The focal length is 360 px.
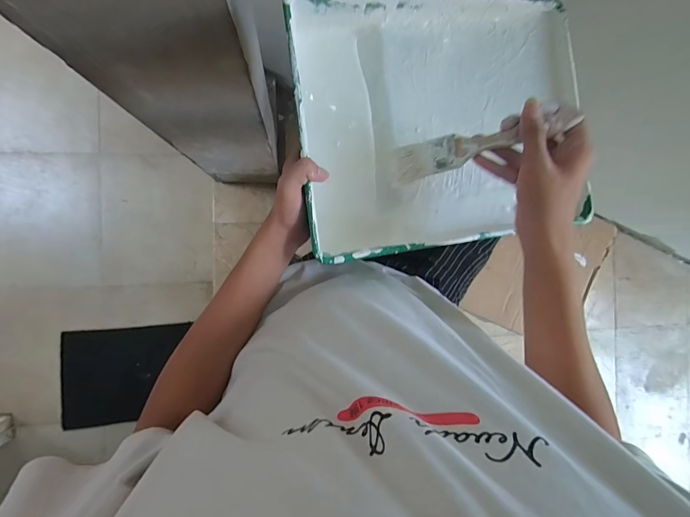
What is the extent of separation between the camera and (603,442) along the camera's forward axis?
20.1 cm

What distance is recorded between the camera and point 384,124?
1.396 feet

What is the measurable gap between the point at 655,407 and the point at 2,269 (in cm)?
272.9

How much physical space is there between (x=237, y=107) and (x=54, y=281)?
1613 mm

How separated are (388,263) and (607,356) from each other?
1169 mm

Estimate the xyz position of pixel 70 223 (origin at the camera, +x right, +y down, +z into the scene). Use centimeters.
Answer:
(-125.4, -16.5, 168.6)

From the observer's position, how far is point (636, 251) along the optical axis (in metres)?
1.190

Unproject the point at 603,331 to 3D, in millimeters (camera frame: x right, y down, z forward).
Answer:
(911, 254, 1234)

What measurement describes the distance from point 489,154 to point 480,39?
0.183 metres

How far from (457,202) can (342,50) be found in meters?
0.228

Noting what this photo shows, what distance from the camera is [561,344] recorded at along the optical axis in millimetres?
324

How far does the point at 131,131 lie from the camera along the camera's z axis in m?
1.620

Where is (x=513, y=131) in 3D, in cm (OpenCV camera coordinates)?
(16.1, -12.2, 33.0)

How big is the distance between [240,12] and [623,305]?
1.432 metres

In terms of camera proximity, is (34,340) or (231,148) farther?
(34,340)

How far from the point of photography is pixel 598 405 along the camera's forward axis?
323mm

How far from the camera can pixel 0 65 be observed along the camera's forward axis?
156.4cm

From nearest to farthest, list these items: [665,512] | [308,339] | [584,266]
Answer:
1. [665,512]
2. [308,339]
3. [584,266]

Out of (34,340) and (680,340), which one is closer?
(680,340)

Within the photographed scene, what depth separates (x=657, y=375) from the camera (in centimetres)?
124.6

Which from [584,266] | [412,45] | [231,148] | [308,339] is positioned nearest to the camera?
[308,339]

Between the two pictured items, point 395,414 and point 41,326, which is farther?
point 41,326

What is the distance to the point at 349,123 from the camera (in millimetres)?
423
